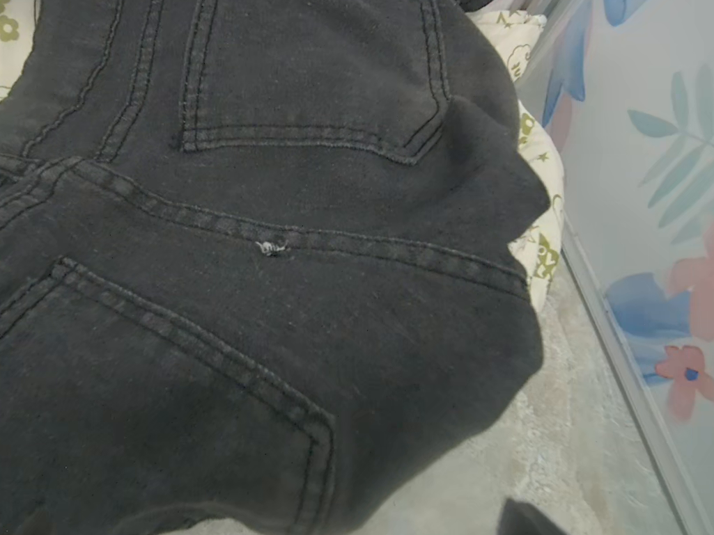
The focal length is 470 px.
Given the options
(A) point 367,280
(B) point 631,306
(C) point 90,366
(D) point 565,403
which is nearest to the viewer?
(C) point 90,366

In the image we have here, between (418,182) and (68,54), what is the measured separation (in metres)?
0.192

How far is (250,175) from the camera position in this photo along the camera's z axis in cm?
18.8

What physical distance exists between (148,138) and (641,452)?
0.312 m

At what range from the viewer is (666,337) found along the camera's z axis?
377mm

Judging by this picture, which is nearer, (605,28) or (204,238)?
(204,238)

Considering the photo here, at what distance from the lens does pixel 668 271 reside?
0.377 m

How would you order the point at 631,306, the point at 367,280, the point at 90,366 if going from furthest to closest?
the point at 631,306, the point at 367,280, the point at 90,366

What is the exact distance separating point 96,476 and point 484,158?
17.1 cm

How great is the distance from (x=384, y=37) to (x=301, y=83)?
5.5 cm

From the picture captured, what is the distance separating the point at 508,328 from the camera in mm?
160

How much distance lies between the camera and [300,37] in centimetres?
20.5

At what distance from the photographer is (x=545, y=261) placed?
0.249 meters

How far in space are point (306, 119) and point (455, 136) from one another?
6.5cm

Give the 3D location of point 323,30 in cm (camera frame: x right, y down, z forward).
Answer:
(-1.7, -10.1, 21.1)

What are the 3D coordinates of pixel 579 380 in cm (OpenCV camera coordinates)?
(13.0, 6.4, 30.9)

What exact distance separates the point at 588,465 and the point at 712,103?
24.0 cm

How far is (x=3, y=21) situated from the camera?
0.755 feet

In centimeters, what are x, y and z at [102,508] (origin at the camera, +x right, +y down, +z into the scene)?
(-7.1, 6.3, 12.1)

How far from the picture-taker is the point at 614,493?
0.280 meters

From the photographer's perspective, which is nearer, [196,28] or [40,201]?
[40,201]

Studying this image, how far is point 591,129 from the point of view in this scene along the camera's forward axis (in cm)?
43.7

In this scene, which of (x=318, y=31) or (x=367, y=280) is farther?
(x=318, y=31)
